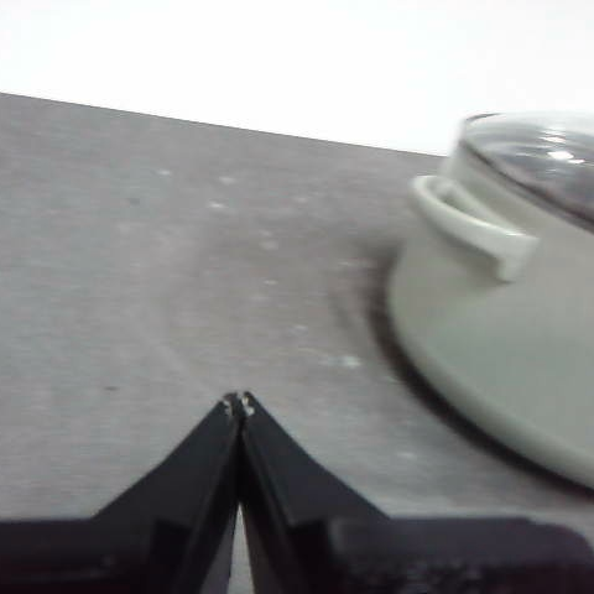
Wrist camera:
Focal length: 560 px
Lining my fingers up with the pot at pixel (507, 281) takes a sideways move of 5.3 inches right.
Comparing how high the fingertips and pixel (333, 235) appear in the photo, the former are lower.
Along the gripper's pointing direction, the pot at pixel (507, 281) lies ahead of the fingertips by 5.9 inches.
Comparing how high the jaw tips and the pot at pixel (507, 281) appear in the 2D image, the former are lower.
